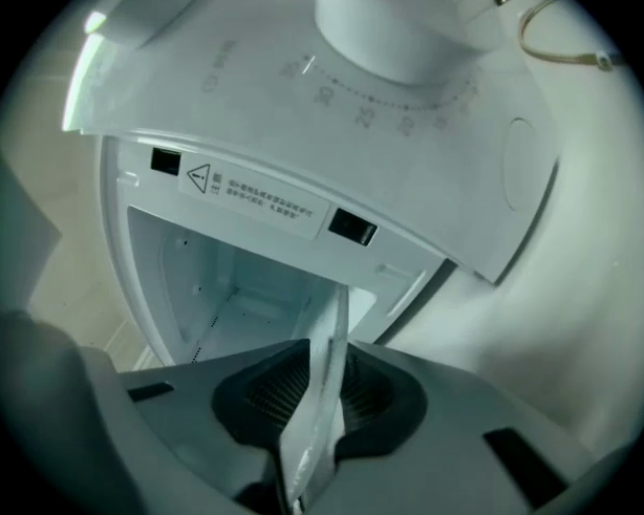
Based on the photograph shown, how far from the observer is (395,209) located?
7.4cm

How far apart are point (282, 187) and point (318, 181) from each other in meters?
0.02

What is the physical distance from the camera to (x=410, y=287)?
0.10m

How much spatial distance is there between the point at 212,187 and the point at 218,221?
0.02m

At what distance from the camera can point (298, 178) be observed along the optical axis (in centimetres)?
6.8

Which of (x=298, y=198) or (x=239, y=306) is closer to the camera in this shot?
(x=298, y=198)

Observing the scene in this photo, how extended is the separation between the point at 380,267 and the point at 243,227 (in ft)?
0.27

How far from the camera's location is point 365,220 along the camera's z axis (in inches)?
3.07

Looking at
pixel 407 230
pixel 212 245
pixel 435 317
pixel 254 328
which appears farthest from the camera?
pixel 254 328

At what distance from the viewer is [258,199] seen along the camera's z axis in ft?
0.24

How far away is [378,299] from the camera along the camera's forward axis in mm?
104

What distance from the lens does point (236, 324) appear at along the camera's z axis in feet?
1.10

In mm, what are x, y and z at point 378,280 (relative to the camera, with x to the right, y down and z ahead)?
(35, 15, 96)

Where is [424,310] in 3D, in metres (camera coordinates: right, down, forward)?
(0.085, 0.045, 0.114)

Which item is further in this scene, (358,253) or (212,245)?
(212,245)

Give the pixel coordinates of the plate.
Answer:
(328, 352)

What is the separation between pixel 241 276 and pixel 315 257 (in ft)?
1.20

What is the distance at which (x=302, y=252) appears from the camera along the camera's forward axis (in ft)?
0.28
